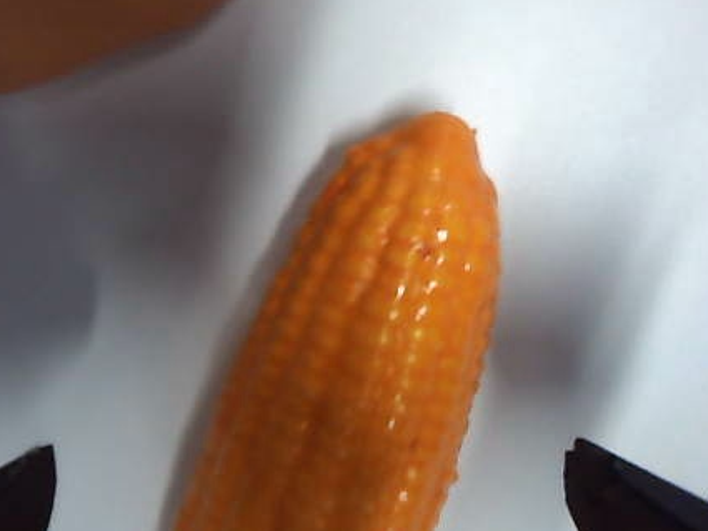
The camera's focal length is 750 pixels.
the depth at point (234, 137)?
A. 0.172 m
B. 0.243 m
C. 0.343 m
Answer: A
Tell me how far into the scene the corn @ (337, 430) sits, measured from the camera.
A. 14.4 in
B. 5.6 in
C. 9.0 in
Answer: B
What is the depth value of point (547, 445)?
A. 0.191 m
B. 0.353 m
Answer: A
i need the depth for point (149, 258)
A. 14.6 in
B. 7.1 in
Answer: B
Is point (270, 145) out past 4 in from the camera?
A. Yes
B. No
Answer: A
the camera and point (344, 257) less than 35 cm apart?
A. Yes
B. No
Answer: A
